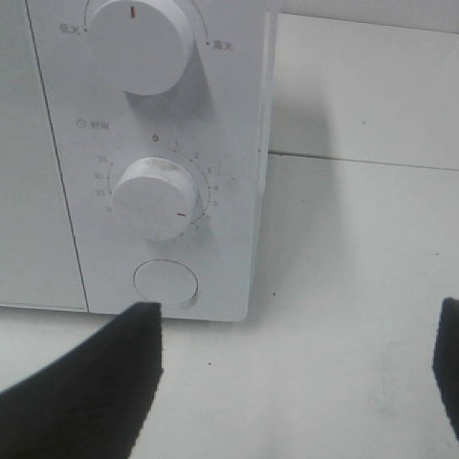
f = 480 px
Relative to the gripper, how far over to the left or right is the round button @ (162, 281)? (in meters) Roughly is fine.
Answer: left 0.07 meters
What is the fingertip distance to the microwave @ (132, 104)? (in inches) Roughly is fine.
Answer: 5 inches
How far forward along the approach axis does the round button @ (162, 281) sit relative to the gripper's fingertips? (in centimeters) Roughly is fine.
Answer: 14 centimeters
